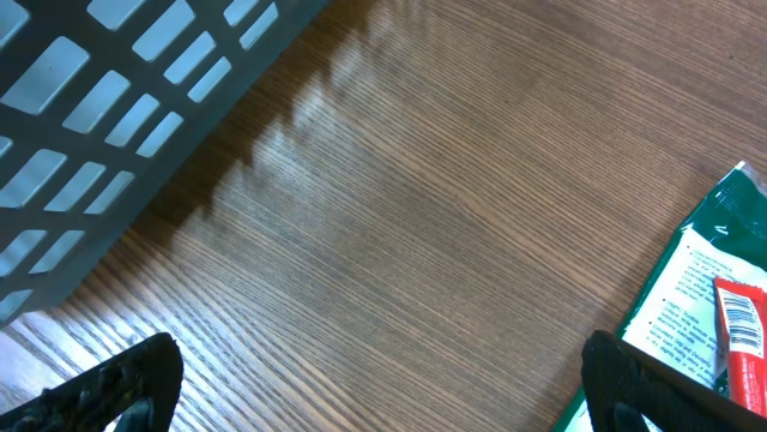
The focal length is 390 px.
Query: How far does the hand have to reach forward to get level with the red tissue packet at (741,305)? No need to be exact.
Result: 9 centimeters forward.
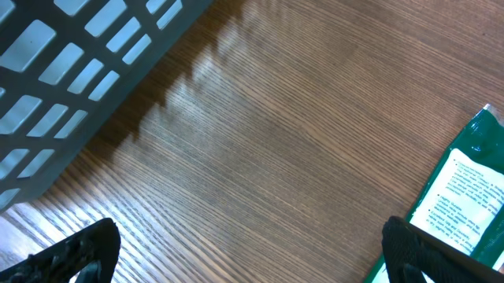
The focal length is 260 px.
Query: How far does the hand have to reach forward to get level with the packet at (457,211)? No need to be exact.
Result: 9 centimeters forward.
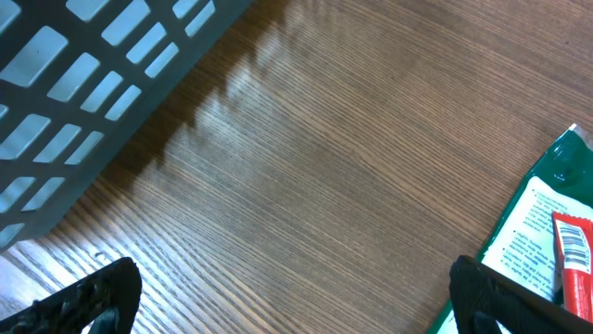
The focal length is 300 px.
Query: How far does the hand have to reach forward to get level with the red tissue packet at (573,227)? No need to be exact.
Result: 9 centimeters forward.
